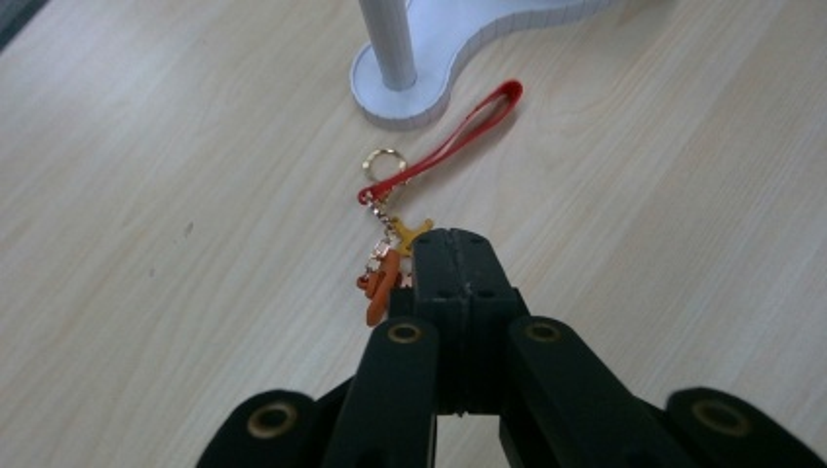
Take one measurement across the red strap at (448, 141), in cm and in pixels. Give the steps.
True span ~ 10.6 cm
Endpoints: (373, 199), (522, 86)
Apparent span = sqrt((522 - 373)**2 + (199 - 86)**2) = 187 px
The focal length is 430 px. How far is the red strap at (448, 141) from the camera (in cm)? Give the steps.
Distance = focal length * true span / apparent span = 430 * 10.6 / 187 = 24.4 cm
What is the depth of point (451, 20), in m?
0.243
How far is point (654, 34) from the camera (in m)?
0.244
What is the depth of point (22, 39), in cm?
29.6
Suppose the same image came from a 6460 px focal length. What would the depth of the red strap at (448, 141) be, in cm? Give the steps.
Distance = focal length * true span / apparent span = 6460 * 10.6 / 187 = 366.2 cm
